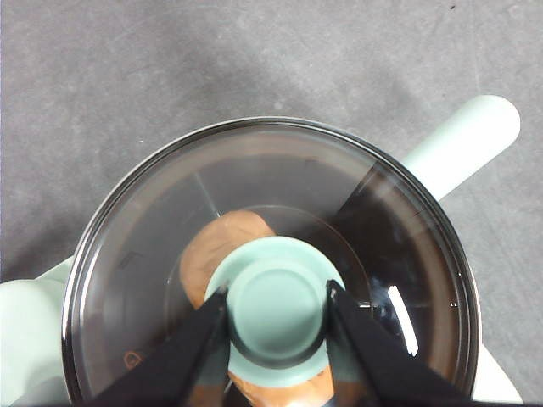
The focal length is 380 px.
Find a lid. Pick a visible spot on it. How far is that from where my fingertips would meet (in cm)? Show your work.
Where the fingertips would meet: pixel (280, 296), depth ~ 12.3 cm
Lid: pixel (240, 184), depth ~ 19.1 cm
Ahead = object depth - fingertip depth = 19.1 - 12.3 = 6.8 cm
Right of the fingertips ~ -2.0 cm
Down from the fingertips ~ -3.9 cm
Distance = sqrt(ahead**2 + right**2 + down**2) = sqrt(6.8**2 + (-2.0)**2 + (-3.9)**2) = 8.1 cm
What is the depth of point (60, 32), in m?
0.337
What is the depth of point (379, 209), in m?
0.181
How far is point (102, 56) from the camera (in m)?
0.332
